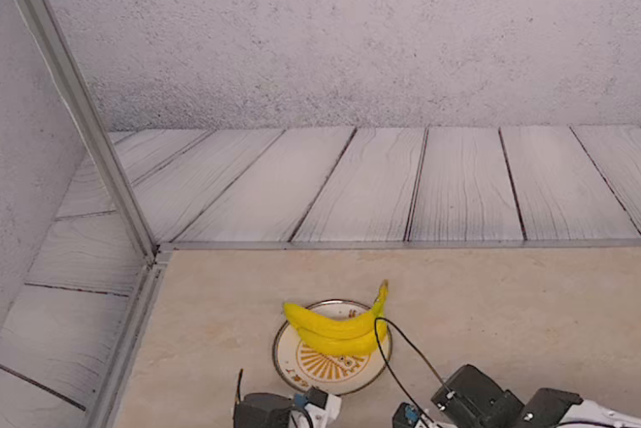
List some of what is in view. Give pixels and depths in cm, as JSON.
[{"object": "round patterned plate", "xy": [305, 364], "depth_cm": 105.5}, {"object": "yellow banana bunch", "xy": [355, 336], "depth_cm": 104.1}]
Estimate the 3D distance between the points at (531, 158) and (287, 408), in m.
0.651
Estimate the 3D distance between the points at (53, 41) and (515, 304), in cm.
83.7
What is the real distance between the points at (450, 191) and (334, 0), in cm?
39.0
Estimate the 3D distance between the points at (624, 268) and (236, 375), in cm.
72.9
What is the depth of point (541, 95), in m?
1.038
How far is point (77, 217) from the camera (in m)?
1.041
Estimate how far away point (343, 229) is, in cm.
124.7
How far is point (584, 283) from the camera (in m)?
1.185
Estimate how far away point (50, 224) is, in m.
0.966
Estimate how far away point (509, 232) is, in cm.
125.0
